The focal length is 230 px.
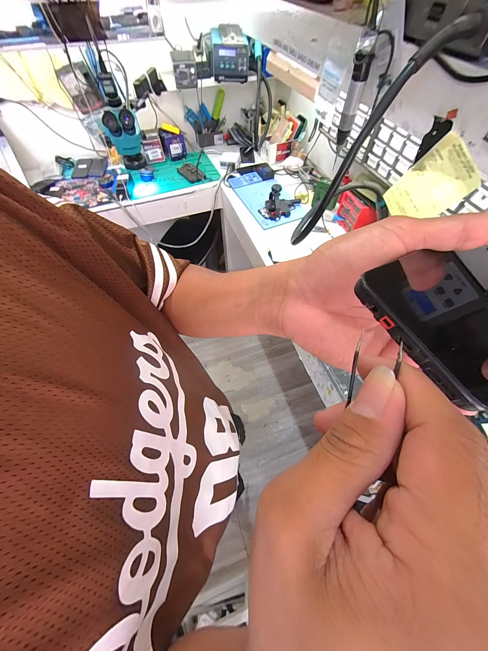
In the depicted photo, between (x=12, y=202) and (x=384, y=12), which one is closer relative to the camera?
(x=12, y=202)

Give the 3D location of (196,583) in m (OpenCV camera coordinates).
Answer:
(-0.051, 0.281, 0.251)

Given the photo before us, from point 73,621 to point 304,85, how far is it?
1.006 metres

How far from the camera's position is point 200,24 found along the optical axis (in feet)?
2.793

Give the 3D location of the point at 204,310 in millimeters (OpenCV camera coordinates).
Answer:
(-43, -16, 251)

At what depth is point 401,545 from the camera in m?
0.064

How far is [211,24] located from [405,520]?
56.00 inches

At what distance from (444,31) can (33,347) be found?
22.47 inches

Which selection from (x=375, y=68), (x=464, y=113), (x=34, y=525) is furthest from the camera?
(x=375, y=68)

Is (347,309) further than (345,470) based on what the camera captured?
Yes

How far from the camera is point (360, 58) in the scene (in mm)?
422

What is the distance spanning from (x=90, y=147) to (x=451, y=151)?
1435 mm

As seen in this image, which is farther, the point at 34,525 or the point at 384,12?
the point at 384,12

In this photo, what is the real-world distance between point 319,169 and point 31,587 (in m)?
1.404

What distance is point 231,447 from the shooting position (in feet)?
1.115

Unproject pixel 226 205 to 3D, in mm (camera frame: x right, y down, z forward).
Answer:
(-85, -594, 1150)

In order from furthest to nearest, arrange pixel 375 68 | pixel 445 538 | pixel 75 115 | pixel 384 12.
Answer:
pixel 75 115, pixel 375 68, pixel 384 12, pixel 445 538

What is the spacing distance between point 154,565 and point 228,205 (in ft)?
4.074

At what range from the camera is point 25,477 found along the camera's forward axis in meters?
0.118

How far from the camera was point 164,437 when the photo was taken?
0.198 meters

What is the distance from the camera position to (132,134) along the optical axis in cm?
83.7

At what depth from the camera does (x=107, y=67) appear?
75.8cm

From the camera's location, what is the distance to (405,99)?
410 mm
